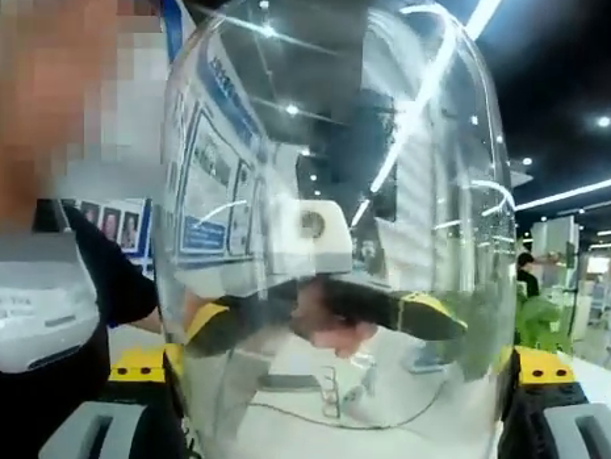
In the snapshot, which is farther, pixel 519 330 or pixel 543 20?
pixel 543 20

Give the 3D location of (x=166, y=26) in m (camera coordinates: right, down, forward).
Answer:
(-0.968, -1.277, 1.290)

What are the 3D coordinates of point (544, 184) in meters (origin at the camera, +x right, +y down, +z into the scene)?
(3.628, -0.649, 3.065)

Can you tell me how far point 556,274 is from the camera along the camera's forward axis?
2.809 metres

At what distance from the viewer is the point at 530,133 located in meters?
2.313

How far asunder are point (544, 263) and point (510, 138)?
7.061 feet

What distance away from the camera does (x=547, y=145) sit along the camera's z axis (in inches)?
91.29

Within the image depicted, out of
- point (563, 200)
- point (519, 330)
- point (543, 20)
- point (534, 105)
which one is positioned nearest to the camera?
point (519, 330)

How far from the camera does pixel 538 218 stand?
3676 millimetres

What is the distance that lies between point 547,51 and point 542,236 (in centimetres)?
347.7

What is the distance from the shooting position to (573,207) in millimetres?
3180

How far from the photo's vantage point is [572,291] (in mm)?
2379

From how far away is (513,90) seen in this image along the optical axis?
1893mm

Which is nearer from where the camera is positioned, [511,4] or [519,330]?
[519,330]

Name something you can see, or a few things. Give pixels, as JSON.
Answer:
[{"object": "clear glass dome cover", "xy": [331, 220]}]

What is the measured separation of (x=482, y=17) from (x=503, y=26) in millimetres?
560

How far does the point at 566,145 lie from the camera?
2105 mm

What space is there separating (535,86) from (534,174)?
1.842 m
